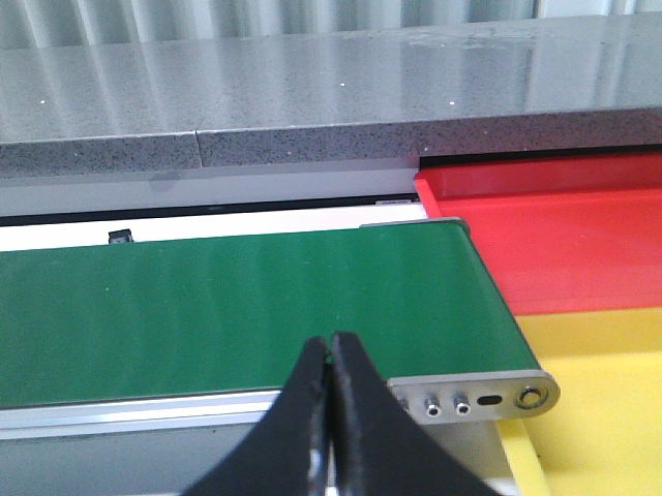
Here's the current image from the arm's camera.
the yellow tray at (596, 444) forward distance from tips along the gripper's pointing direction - 125 millimeters
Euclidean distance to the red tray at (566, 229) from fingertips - 428 millimeters
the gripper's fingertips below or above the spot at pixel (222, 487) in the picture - Above
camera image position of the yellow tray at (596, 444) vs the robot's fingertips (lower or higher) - Lower
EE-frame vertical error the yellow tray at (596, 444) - Down by 134 millimeters
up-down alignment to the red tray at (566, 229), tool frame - Down by 92 millimeters
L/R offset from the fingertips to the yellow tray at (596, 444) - Right by 142 millimeters
